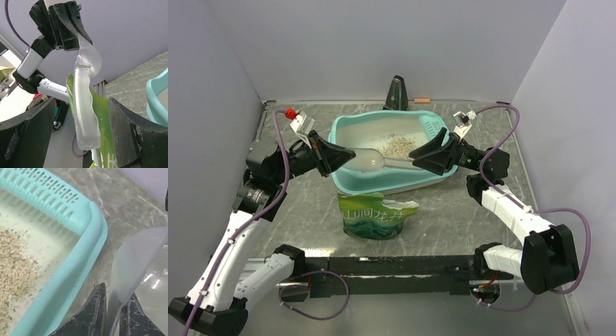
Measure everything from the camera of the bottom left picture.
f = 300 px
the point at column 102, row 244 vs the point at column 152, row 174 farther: the point at column 152, row 174
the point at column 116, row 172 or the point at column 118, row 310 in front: the point at column 118, row 310
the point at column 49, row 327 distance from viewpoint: 412 mm
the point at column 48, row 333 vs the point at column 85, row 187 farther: the point at column 85, row 187
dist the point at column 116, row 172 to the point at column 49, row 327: 570 mm
